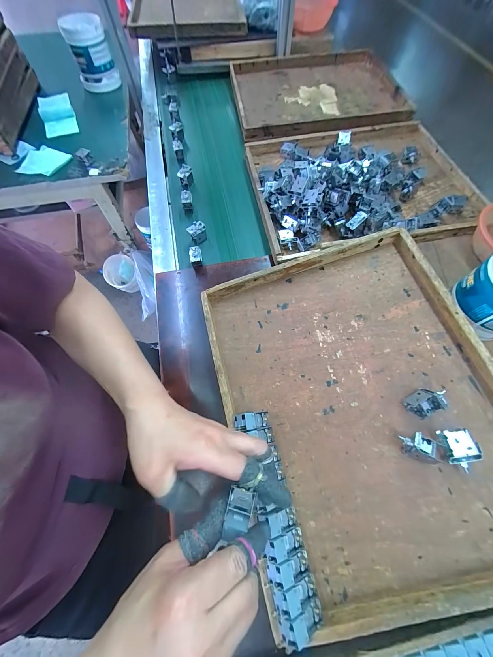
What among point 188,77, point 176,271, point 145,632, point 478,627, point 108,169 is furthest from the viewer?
point 188,77

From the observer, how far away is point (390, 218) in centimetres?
51.7

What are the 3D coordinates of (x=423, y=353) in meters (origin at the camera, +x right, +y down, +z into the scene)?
(0.280, 0.039, 0.393)

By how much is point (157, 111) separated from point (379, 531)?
113.9 centimetres

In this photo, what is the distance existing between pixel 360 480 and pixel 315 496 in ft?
0.225

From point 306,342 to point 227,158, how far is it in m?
0.956

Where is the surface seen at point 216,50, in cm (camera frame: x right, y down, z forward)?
(-8.3, -77.9, 69.4)

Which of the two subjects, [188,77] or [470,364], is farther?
[188,77]

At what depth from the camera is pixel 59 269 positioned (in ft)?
0.883

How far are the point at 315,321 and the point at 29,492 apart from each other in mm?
420

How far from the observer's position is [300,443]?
38.4cm

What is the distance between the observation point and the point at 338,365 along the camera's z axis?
16.35 inches

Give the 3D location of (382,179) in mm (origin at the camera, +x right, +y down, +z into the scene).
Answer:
(292, -319, 532)

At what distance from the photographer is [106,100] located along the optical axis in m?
0.726

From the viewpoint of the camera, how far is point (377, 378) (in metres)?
0.398

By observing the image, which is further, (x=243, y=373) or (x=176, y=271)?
(x=176, y=271)

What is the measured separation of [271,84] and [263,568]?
110.2 centimetres

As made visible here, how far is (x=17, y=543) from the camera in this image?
210mm

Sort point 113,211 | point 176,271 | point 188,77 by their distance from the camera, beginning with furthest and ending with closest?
point 188,77 → point 113,211 → point 176,271

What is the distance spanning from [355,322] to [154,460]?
0.370m

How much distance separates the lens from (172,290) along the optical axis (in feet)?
1.680

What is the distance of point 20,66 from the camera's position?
67.0cm

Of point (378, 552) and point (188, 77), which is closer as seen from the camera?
point (378, 552)
